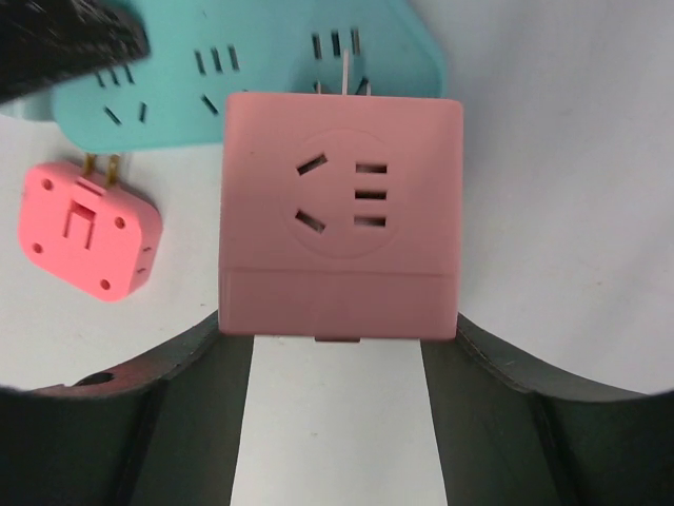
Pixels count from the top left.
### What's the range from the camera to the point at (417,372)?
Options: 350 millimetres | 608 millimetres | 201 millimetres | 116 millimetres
201 millimetres

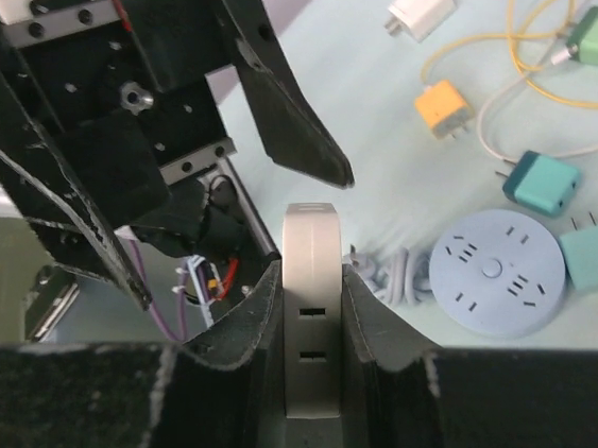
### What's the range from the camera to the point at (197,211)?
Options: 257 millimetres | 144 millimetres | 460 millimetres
460 millimetres

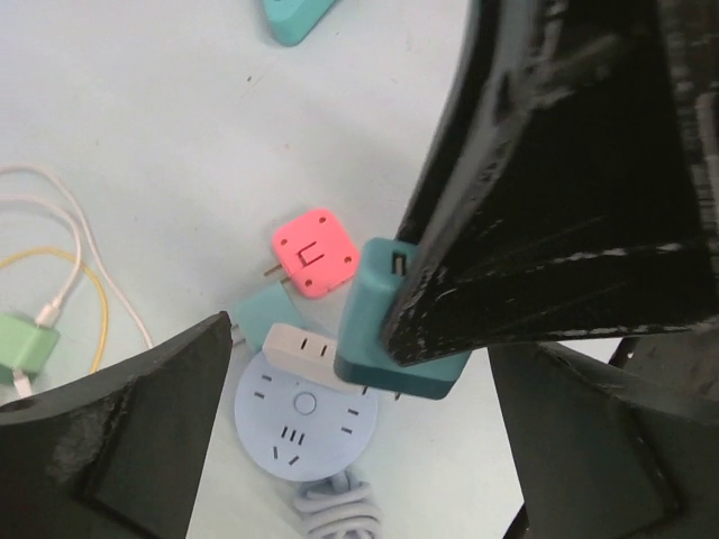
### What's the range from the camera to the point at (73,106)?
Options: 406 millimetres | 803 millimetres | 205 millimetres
406 millimetres

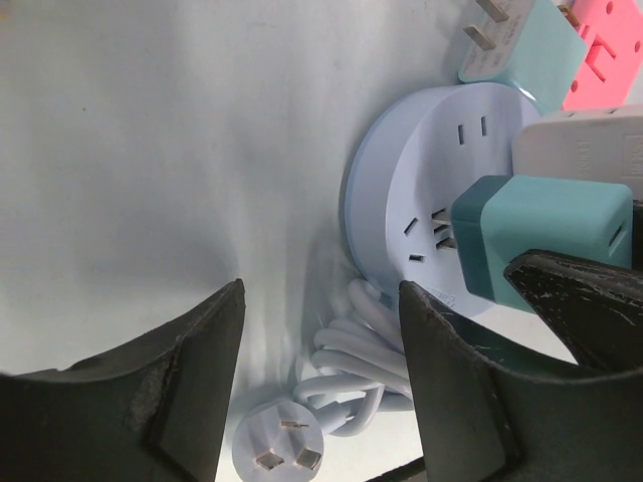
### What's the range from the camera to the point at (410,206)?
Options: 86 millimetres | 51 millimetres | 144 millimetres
144 millimetres

